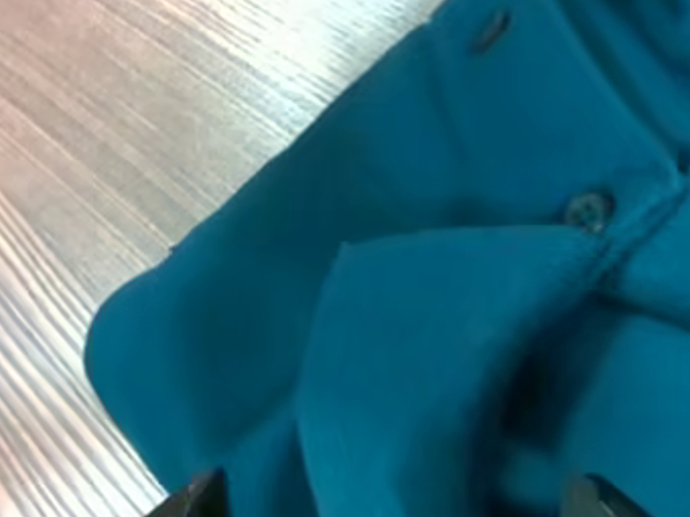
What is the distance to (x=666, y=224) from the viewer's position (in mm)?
161

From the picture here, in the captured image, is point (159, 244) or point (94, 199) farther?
point (94, 199)

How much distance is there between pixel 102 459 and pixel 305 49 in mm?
186

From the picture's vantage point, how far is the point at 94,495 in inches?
11.04

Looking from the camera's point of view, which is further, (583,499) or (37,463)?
(37,463)

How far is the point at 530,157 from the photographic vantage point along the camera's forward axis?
0.19 metres

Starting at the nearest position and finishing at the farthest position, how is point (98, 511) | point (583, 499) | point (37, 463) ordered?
point (583, 499)
point (98, 511)
point (37, 463)

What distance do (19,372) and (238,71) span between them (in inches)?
6.60

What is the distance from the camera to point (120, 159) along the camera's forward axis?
300mm

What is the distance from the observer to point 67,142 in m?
0.32

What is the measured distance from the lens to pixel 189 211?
276mm

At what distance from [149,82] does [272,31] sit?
0.211 feet

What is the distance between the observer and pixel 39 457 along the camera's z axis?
11.74 inches

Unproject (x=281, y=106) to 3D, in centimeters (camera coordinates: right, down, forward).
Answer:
(-2.4, -6.0, 26.3)

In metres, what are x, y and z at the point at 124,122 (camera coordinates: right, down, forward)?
(-0.096, -0.060, 0.302)

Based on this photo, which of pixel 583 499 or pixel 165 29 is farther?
pixel 165 29

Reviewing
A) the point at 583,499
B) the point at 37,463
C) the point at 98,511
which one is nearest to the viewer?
the point at 583,499

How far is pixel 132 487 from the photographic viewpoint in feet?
0.89

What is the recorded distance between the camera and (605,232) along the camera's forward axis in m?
0.17

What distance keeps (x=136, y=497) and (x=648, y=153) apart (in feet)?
0.75

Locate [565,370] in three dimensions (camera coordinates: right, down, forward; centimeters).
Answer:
(6.1, 3.1, 17.6)

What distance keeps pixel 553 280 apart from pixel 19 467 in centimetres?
25.4
